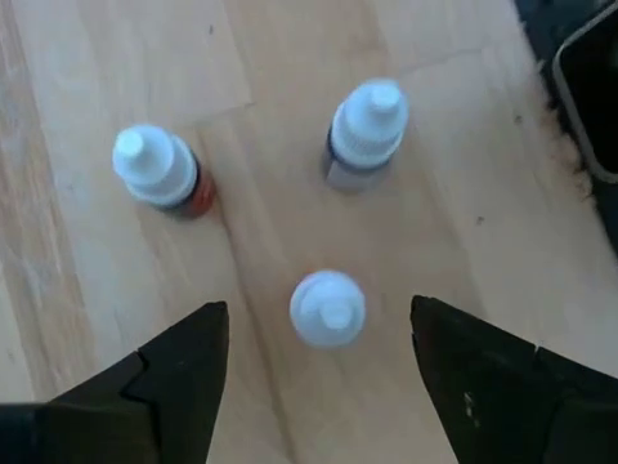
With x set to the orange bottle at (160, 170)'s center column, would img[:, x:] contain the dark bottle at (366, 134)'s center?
yes
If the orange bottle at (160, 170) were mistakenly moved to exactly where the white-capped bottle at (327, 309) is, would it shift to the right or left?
right
